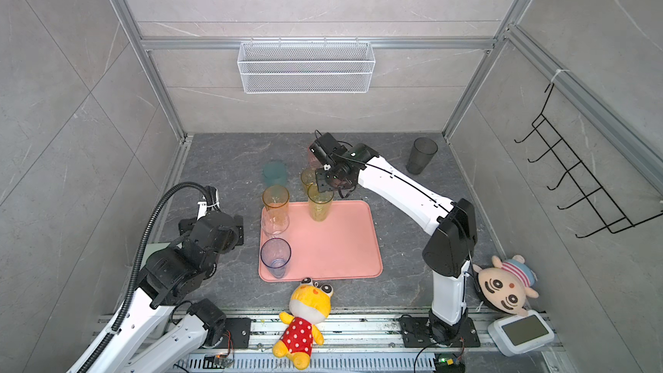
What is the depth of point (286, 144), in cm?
120.7
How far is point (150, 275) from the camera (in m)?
0.446
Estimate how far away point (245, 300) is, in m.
0.809
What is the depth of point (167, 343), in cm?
56.9
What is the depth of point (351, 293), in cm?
82.0
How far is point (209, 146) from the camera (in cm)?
119.3
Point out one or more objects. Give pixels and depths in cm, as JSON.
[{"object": "blue tall glass", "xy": [276, 255], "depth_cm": 79.5}, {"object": "teal frosted cup", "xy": [271, 170], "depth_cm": 97.7}, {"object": "yellow plush toy red dress", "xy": [310, 303], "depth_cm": 72.7}]
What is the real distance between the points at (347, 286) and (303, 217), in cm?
26.0
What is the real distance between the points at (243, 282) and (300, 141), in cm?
60.4
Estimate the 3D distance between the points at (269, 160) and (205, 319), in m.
0.630
